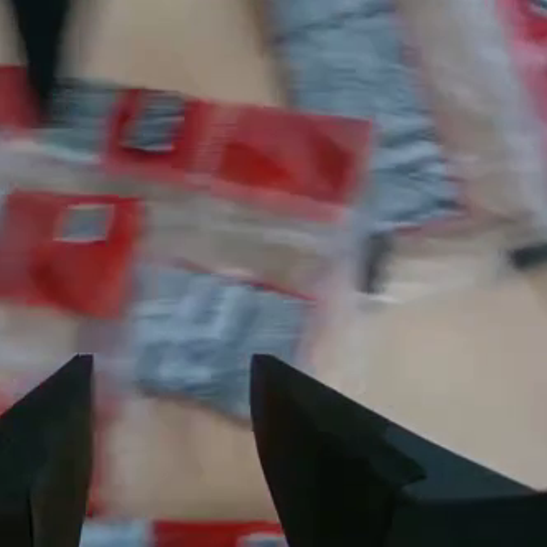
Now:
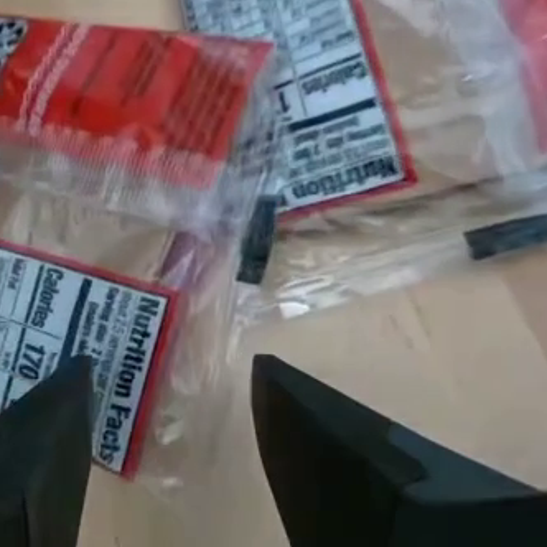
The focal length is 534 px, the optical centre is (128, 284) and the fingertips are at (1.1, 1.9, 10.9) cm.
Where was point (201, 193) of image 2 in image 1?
[328, 229]
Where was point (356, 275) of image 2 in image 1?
[427, 281]
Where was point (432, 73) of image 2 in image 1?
[481, 141]
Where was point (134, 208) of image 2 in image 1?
[280, 239]
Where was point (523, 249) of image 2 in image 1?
[544, 265]
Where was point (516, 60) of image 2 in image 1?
[541, 135]
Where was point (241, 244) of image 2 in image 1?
[357, 264]
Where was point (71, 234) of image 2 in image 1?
[234, 258]
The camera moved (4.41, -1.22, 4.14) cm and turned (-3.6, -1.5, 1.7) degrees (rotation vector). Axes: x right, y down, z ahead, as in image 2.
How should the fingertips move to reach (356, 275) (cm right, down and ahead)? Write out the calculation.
Same point in image 1: (427, 281)
Lens distortion: small
Without the rotation = (427, 281) rotated by (3.6, 1.5, -1.7) degrees = (446, 238)
Disparity in x = 446 - 356 = 90 px
Pixels from centre = 446 - 128 = 318 px
Depth = (focal length * move right - pixels from centre * move ahead) / disparity = (534 * 4.41 - 318 * 4.14) / 90 = (2354.94 - 1316.52) / 90 = 1038.42 / 90 = 11.5 cm
Right of the camera = (x - centre x) * depth / focal length = (356 - 128) * 11.5 / 534 = 4.9 cm
Down from the camera = (y - centre y) * depth / focal length = (275 - 284) * 11.5 / 534 = -0.2 cm
Offset = (right, down, depth) - fingertips = (4.9, -0.2, 11.5) - (1.1, 1.9, 10.9) = (3.8, -2.1, 0.6) cm
Is that point where the fingertips would close? maybe
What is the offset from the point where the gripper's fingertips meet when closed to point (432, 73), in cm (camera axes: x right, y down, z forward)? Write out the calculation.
Same point in image 1: (481, 141)
Lens distortion: small
Without the rotation = (481, 141) rotated by (3.6, 1.5, -1.7) degrees = (504, 90)
Disparity in x = 504 - 432 = 72 px
Pixels from centre = 504 - 128 = 376 px
Depth = (focal length * move right - pixels from centre * move ahead) / disparity = (534 * 4.41 - 376 * 4.14) / 72 = (2354.94 - 1556.64) / 72 = 798.3 / 72 = 11.1 cm
Right of the camera = (x - centre x) * depth / focal length = (432 - 128) * 11.1 / 534 = 6.3 cm
Down from the camera = (y - centre y) * depth / focal length = (73 - 284) * 11.1 / 534 = -4.4 cm
Offset = (right, down, depth) - fingertips = (6.3, -4.4, 11.1) - (1.1, 1.9, 10.9) = (5.2, -6.3, 0.2) cm
Is that point where the fingertips would close? no
